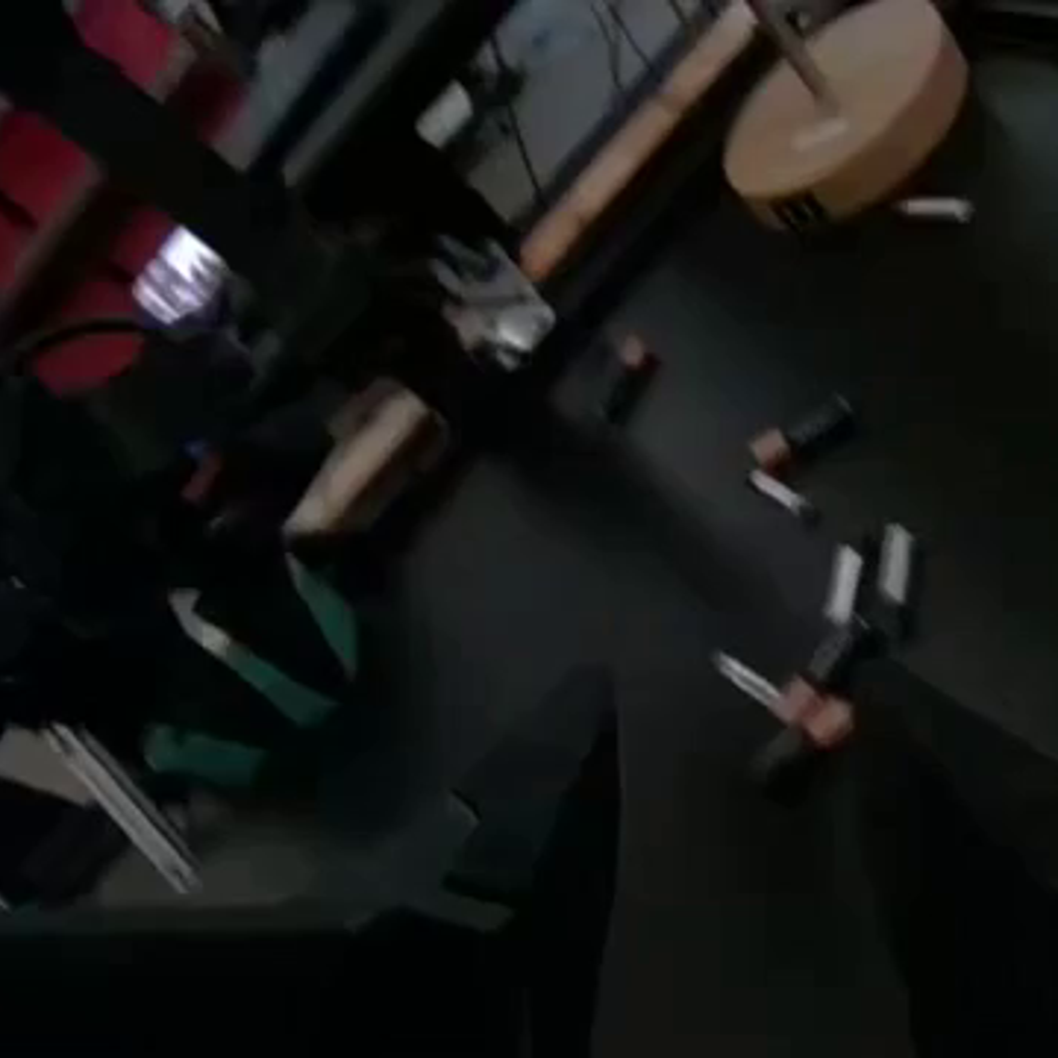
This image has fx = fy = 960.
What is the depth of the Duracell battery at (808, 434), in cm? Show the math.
Actual span ≈ 5.0 cm
Endpoints: (756, 461), (853, 413)
Span in the image = sqrt((853 - 756)^2 + (461 - 413)^2) = 108 px
Depth = focal length * actual span / span in the image = 960 * 5.0 / 108 = 44.4 cm
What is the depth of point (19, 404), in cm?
31.5
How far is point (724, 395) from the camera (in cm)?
51.4
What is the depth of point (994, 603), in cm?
34.6
